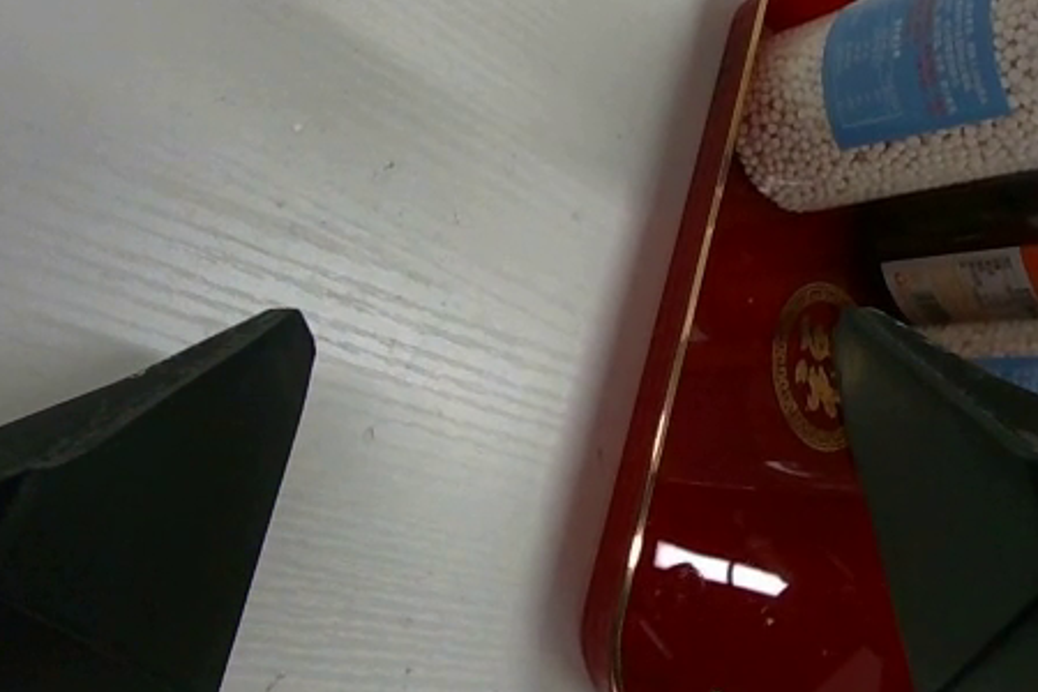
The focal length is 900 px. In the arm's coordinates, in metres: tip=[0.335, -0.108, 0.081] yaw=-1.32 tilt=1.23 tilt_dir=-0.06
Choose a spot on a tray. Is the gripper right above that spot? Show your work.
Tray: pixel (739, 621)
Where the gripper would land: (374, 360)
Gap right in the picture ≈ 0.117 m
Gap up in the picture ≈ -0.067 m
Picture right, in the arm's axes = (cos(yaw), sin(yaw)) = (cos(-1.32), sin(-1.32)) = (0.248, -0.969)
Picture up, in the arm's axes = (-sin(yaw), cos(yaw)) = (0.969, 0.248)
Move = gap right * picture right + gap up * picture up = 0.117 * (0.248, -0.969) + (-0.067) * (0.969, 0.248) = (-0.036, -0.130) m
Goal = tip + move = (0.335, -0.108) + (-0.036, -0.130) = (0.299, -0.238) m
Distance to move = sqrt((-0.036)^2 + (-0.130)^2) = 0.135 m
Lined up (within 0.02 m)? 0.135 >= 0.02, so no
